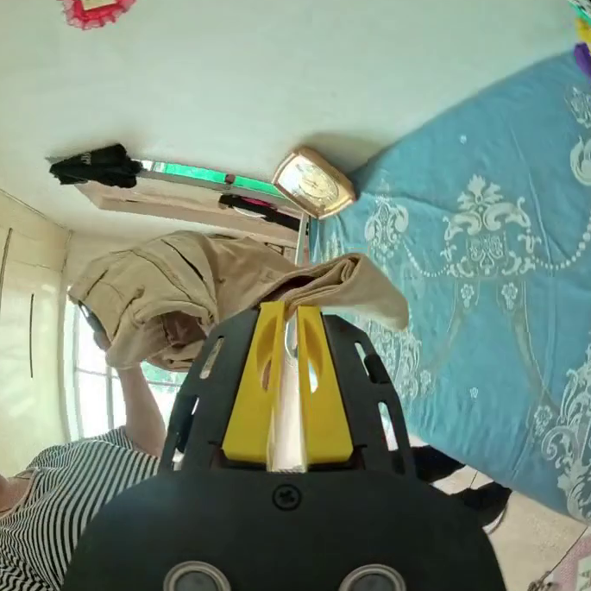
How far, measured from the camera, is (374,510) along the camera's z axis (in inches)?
1.52

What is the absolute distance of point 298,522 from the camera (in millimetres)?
37

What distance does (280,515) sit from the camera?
3.8 centimetres

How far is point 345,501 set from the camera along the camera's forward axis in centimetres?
4.1

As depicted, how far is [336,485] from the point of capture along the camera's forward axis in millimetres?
44

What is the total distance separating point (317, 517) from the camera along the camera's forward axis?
0.124 ft

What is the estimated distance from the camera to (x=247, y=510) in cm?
3.8

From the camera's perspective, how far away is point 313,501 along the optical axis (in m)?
0.041
